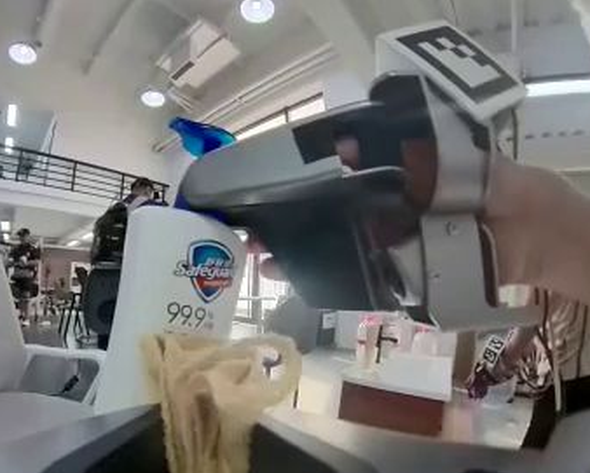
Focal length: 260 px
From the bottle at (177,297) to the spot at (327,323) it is 396 cm.
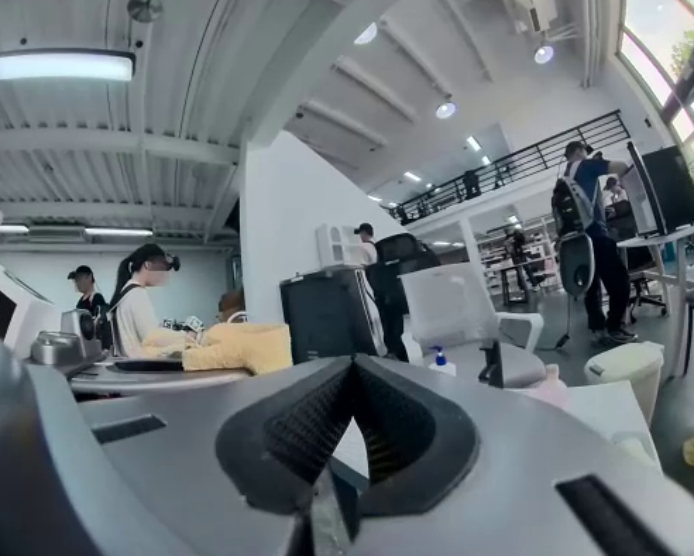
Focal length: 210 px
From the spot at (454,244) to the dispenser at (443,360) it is 584 cm.
